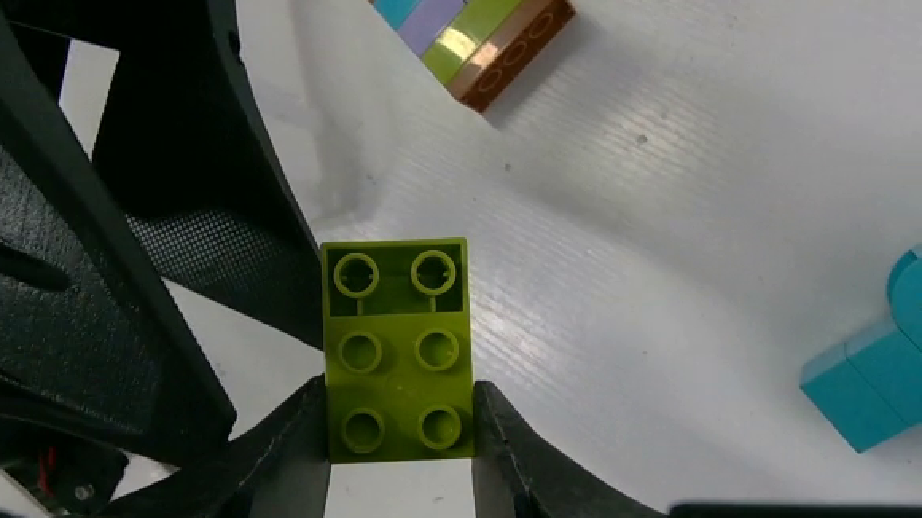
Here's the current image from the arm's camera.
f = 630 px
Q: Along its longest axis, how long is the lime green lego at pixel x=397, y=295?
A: 4.6 centimeters
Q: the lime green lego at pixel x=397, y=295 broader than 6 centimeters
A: nope
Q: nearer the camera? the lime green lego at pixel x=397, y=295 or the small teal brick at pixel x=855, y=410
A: the lime green lego
